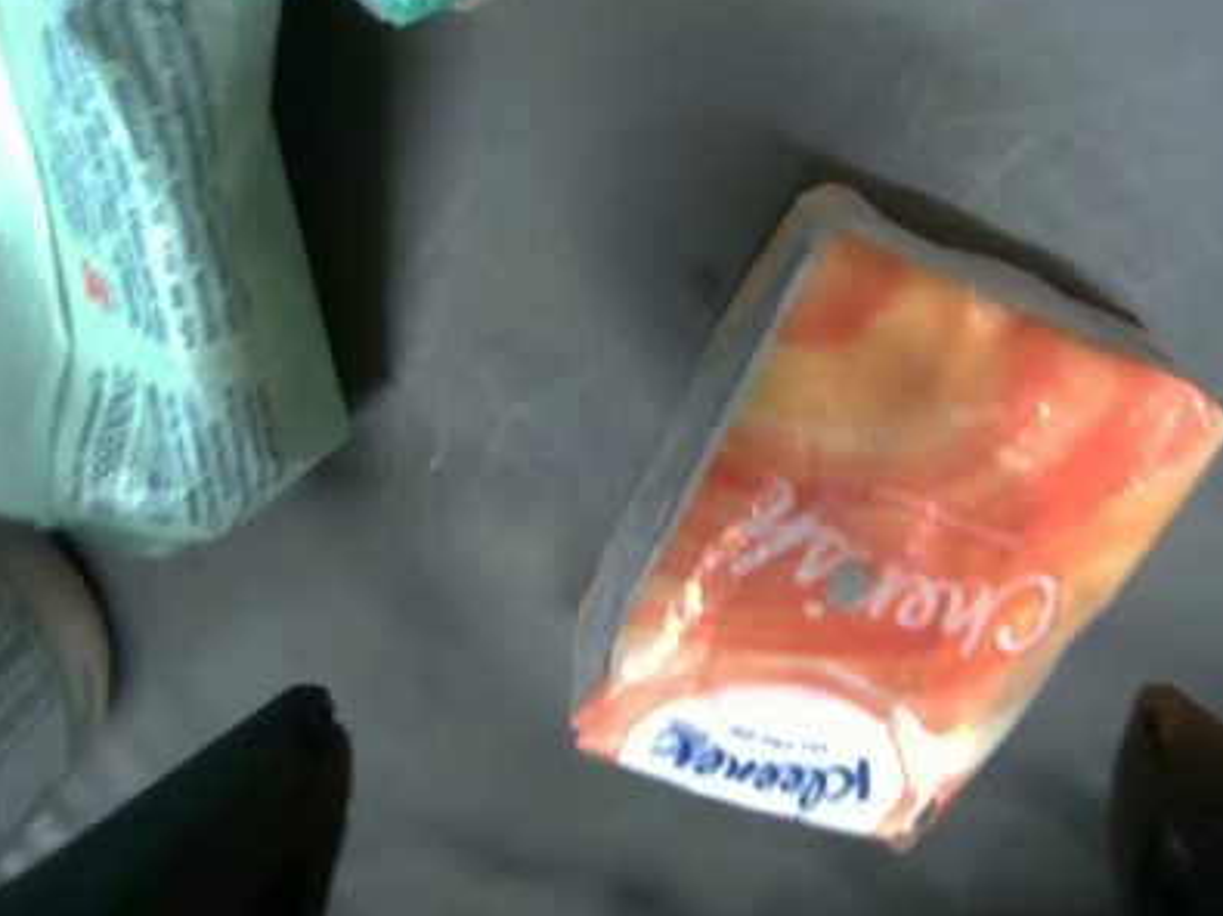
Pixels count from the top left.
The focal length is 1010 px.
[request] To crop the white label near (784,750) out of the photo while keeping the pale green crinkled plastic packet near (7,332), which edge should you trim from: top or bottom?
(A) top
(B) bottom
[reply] B
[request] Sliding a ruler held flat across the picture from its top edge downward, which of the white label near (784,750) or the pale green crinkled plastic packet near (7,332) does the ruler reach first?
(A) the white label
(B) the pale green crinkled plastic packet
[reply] B
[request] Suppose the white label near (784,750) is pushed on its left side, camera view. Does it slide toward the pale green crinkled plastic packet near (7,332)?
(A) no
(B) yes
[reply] A
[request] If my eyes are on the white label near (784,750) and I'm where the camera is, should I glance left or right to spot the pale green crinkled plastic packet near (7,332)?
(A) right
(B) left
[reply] B
